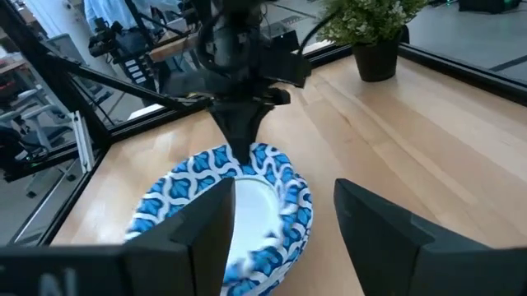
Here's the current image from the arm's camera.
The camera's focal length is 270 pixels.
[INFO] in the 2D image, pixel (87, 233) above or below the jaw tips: below
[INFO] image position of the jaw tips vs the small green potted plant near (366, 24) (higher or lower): lower
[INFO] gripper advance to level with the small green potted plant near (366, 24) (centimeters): 36
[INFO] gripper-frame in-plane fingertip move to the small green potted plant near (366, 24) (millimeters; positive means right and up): [+153, +93]
